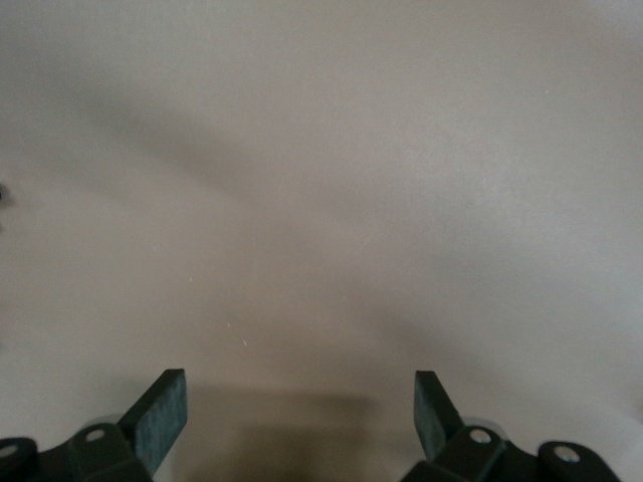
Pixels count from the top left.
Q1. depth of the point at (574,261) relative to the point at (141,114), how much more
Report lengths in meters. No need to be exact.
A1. Something like 0.09 m.

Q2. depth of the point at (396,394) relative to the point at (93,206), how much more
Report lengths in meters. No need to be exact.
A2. Something like 0.10 m.

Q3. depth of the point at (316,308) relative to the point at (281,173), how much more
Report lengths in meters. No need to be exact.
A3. Something like 0.05 m.

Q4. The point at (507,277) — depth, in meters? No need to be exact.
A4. Estimated at 0.39 m.

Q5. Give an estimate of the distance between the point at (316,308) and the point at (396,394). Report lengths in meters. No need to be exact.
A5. 0.14 m

